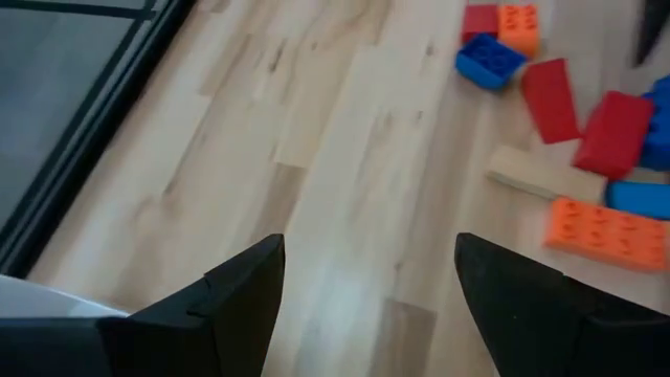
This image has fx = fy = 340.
Going sideways, which direction moves the gripper away from the orange brick at (x=615, y=237): right or left?
(A) left
(B) right
-> (A)
Considering only vertical motion in the image, which direction moves the gripper toward the long red block at (x=545, y=84)?
(A) up
(B) down
-> (A)
to line up with the long blue block at (x=641, y=199), should the gripper go left or right?
(A) right
(B) left
-> (A)
Looking at the image, is the long red block at (x=545, y=84) to the left or to the right of the gripper's fingertips?
(A) left
(B) right
-> (B)
On screen, relative to the long red block at (x=545, y=84), is the orange brick at (x=615, y=237) up or down?
(A) up
(B) down
-> (B)
To head to the long blue block at (x=641, y=199), should the long red block at (x=545, y=84) move down or up in the image?
(A) up
(B) down
-> (B)
